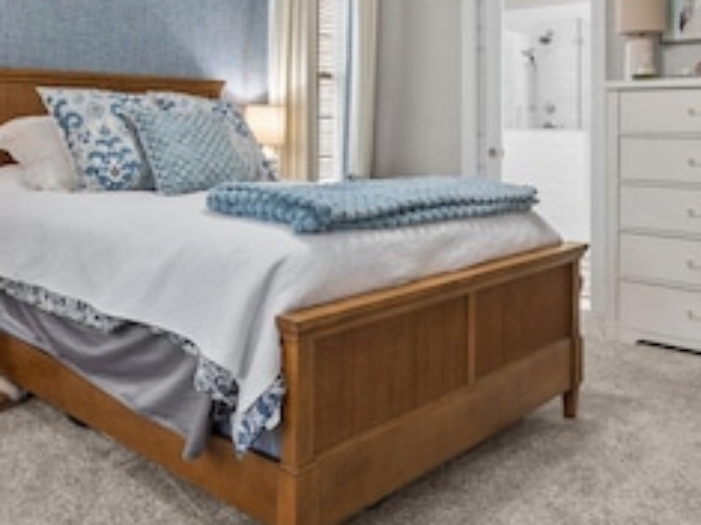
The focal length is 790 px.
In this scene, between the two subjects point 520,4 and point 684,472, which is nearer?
point 684,472

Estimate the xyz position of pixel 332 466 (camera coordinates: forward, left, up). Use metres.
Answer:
(2.08, 0.06, -0.48)

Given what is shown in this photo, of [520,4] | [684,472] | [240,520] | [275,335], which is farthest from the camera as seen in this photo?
[520,4]

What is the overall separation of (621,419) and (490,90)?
258 centimetres

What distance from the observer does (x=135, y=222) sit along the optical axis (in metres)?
2.42

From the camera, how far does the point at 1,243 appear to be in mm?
2901

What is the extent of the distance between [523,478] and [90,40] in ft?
9.07

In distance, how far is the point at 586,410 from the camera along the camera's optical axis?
3.32 meters

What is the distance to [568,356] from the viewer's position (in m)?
3.12

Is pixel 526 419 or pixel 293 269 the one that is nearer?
pixel 293 269

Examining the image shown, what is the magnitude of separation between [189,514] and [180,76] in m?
2.60

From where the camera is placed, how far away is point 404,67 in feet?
18.0

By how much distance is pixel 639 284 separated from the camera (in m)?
4.20

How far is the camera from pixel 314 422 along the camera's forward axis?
6.66 feet

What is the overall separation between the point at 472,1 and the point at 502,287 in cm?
294

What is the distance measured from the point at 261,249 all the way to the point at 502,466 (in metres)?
1.20

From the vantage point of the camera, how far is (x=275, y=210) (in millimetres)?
2230

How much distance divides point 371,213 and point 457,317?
463mm

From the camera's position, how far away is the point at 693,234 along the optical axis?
402 cm

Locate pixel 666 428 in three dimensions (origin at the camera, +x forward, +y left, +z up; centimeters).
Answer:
(318, -111, -56)

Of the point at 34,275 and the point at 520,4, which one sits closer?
the point at 34,275

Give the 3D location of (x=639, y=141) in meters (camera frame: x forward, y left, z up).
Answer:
(4.08, -1.40, 0.63)

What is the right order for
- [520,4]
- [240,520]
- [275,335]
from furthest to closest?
1. [520,4]
2. [240,520]
3. [275,335]
